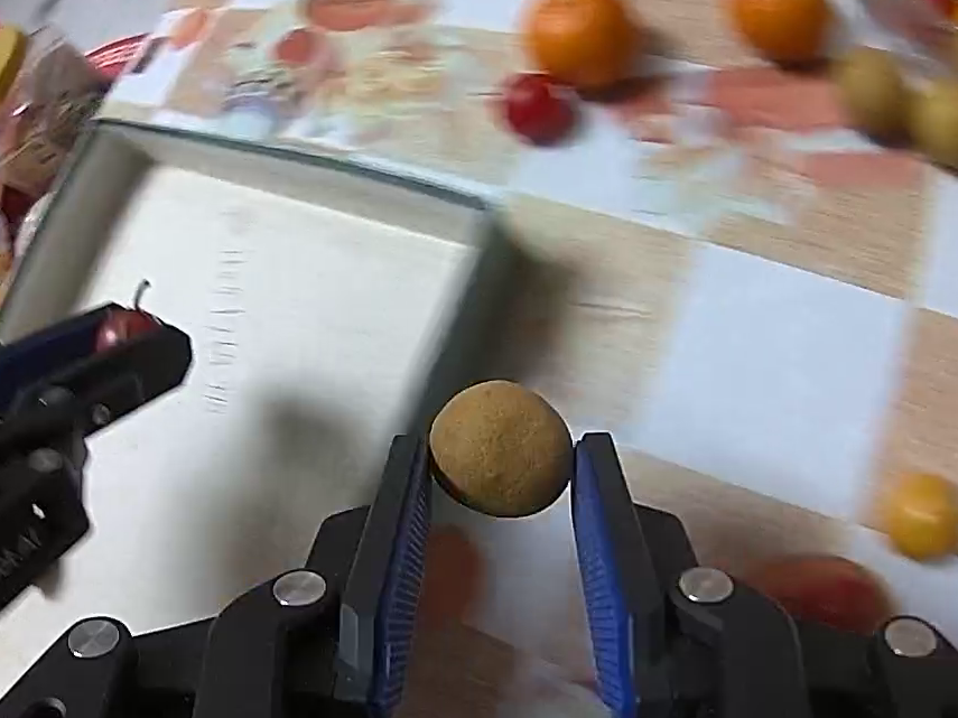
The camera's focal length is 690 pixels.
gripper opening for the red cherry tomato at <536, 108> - 2 centimeters
